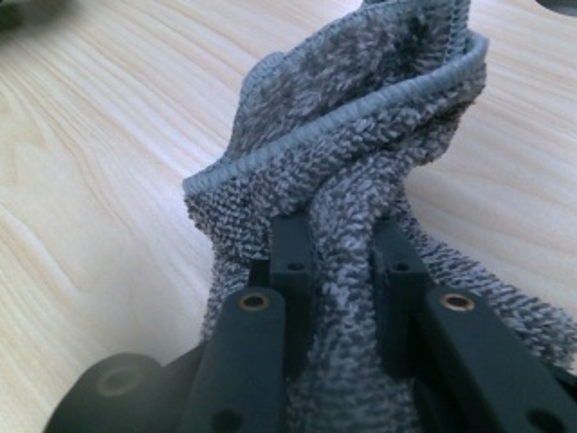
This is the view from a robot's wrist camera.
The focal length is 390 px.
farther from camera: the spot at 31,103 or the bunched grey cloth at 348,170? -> The spot at 31,103
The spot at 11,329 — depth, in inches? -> 5.7 inches
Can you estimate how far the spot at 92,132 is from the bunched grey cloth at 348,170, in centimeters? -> 15.2 centimeters
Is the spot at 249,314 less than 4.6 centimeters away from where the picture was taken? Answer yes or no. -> No
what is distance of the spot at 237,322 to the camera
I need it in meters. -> 0.066 meters
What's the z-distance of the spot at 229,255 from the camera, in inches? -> 4.2 inches
